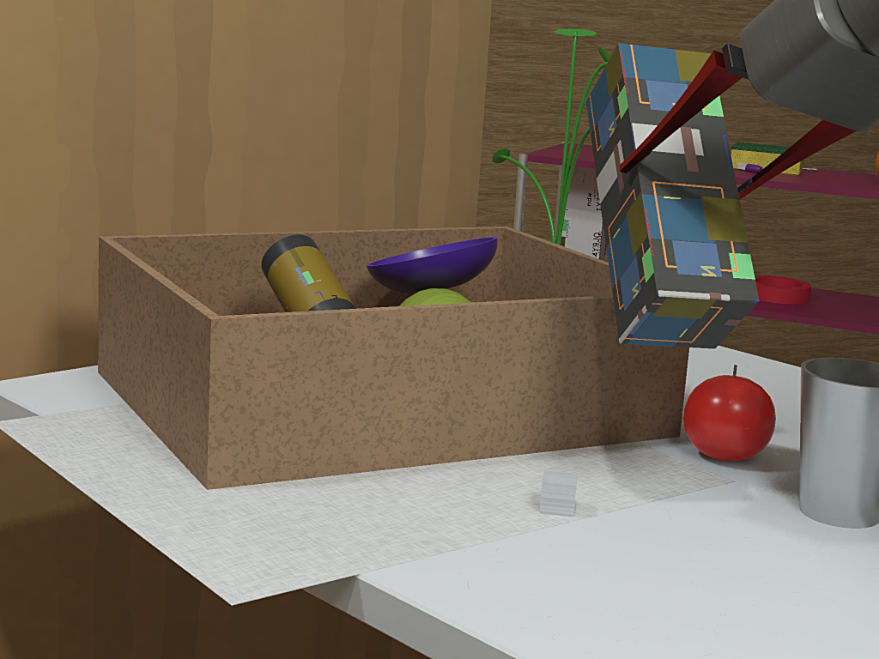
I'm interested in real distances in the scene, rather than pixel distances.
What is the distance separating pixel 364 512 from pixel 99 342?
1.244 ft

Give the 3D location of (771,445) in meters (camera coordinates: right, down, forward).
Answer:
(0.269, 0.094, 1.129)

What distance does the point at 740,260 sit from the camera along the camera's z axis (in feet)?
2.93

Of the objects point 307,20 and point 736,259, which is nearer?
point 736,259

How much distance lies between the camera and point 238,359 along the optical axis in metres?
0.94

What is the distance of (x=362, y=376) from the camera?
0.99 m

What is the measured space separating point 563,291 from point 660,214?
0.37m

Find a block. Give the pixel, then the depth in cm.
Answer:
[558,493], 94.3 cm

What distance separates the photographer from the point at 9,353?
4.229 ft

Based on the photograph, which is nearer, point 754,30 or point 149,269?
point 754,30

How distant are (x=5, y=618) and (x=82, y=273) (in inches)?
13.51

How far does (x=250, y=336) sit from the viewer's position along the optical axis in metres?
0.94

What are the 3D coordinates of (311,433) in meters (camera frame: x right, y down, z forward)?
(-0.090, 0.073, 0.978)

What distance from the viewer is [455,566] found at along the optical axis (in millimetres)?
853

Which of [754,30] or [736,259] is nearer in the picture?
[754,30]

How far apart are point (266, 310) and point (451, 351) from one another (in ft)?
0.97

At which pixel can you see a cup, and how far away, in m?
(839, 442), 0.941 m

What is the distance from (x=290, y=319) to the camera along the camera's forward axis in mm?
949

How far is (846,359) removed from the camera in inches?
39.21
